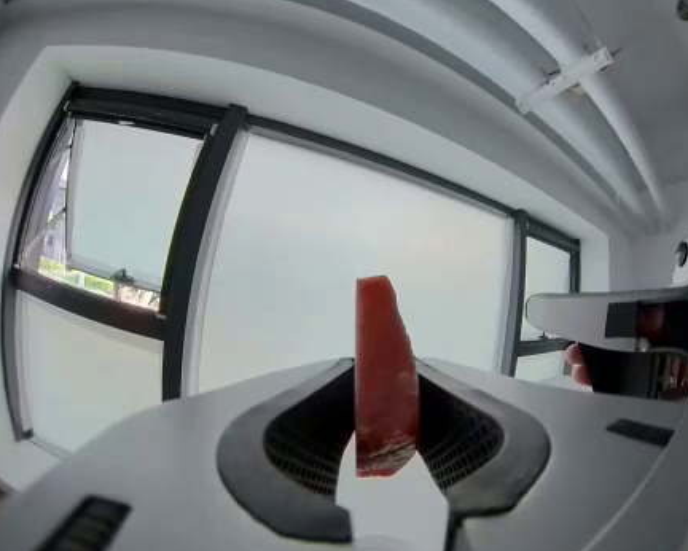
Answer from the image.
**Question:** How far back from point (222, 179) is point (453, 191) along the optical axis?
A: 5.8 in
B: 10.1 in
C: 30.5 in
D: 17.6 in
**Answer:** B: 10.1 in

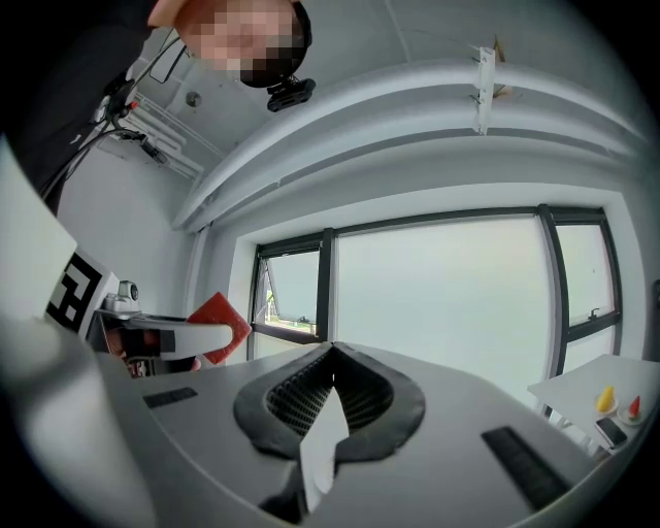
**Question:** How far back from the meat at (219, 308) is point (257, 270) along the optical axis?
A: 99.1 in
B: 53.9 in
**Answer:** B: 53.9 in

